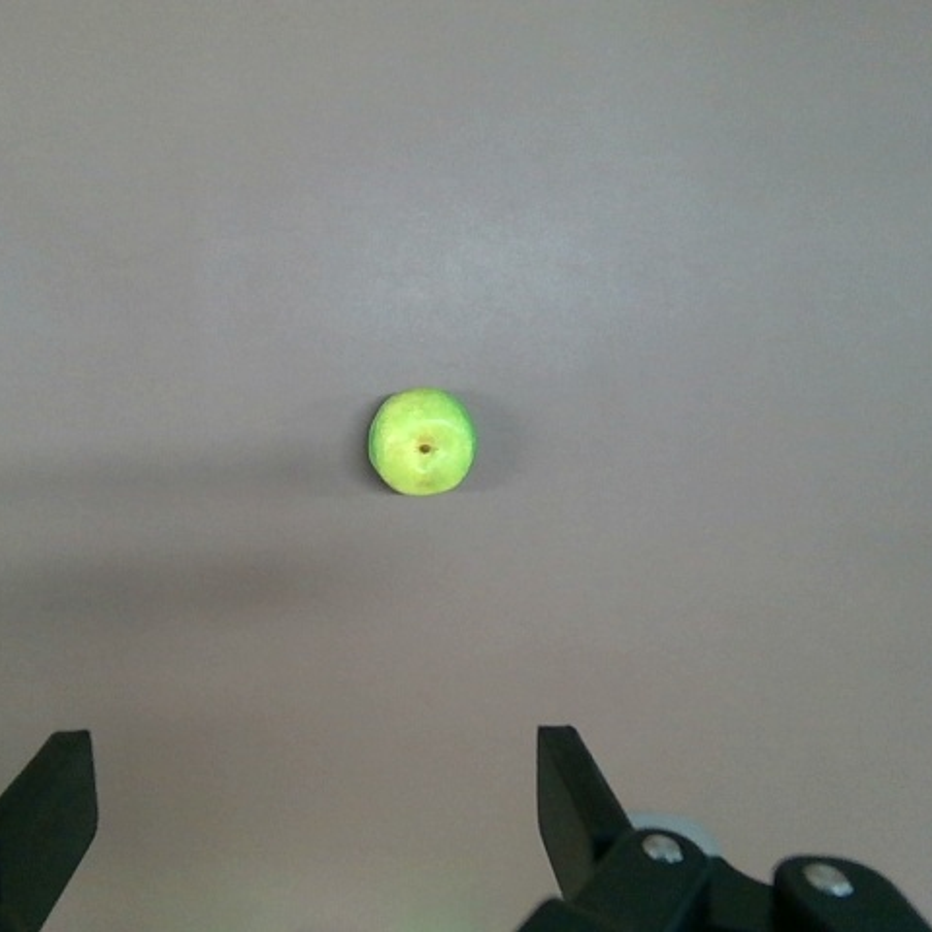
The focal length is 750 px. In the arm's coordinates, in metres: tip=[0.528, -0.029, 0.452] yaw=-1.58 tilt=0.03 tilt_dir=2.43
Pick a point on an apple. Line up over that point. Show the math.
Apple: pixel (424, 437)
Going straight down, the gripper lands at: (357, 465)
Error right in the image: about 0.050 m
Error up in the image: about 0.029 m
Image right, in the arm's axes = (cos(yaw), sin(yaw)) = (cos(-1.58), sin(-1.58)) = (-0.009, -1.000)
Image up, in the arm's axes = (-sin(yaw), cos(yaw)) = (1.000, -0.009)
Move = error right * image right + error up * image up = 0.050 * (-0.009, -1.000) + 0.029 * (1.000, -0.009) = (0.029, -0.050) m
Target = tip + move = (0.528, -0.029) + (0.029, -0.050) = (0.557, -0.079) m
Distance to move = sqrt(0.029^2 + (-0.050)^2) = 0.058 m
Already lined up (within 0.02 m)? 0.058 >= 0.02, so no
